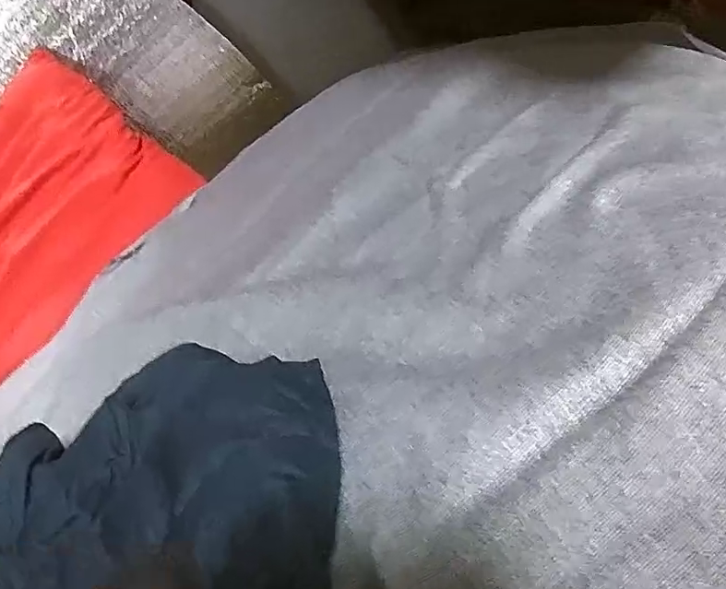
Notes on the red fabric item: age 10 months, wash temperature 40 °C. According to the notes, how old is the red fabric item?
10 months
Between the surface at [495, 526] and the surface at [634, 148], which is at greater depth?
The surface at [634, 148].
Find the distance between the surface at [562, 236] and the camera. Answer in cm.
25.3 cm.
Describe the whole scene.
A large, wrinkled light grey fabric fills most of the view, with a crumpled dark blue-grey cloth at the lower left. A bright red fabric item lies at the left edge, near a shiny silvery surface in the upper left corner. The background along the top is dark.
Let me check the distance from the surface at [495, 526] to the surface at [517, 173]. Answer in cm.
19.4 cm.
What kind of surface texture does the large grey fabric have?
Fine ribbed lines with soft wrinkles
How distant is the surface at [497, 110] from the cover @ [640, 404], in cm?
23.7 cm.
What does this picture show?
It shows a close view of a large light grey fabric with a dark blue-grey cloth lying on it and a red fabric item beside it.
